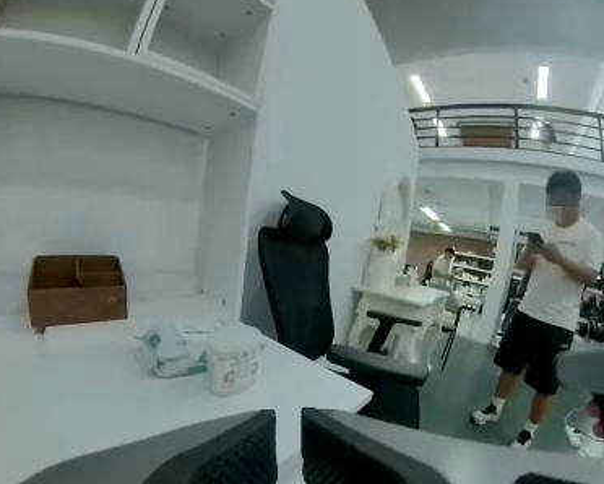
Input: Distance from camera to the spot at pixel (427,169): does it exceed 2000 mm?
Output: yes
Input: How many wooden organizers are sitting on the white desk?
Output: There is one wooden organizer on the desk.
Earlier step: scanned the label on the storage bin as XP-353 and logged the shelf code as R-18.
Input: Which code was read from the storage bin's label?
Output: XP-353
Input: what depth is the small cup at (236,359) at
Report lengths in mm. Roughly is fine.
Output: 271
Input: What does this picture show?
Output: It shows a white desk with a few items on it beside a black office chair, with a person standing in the room beyond.
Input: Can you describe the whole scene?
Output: A white desk with shelves above it holds a brown wooden organizer, a soft packet and a white tub. A black chair with a headrest stands beside it, and an ornate white table is further back. On the right, a person in a white shirt and black shorts looks at a phone below a railed upper level.
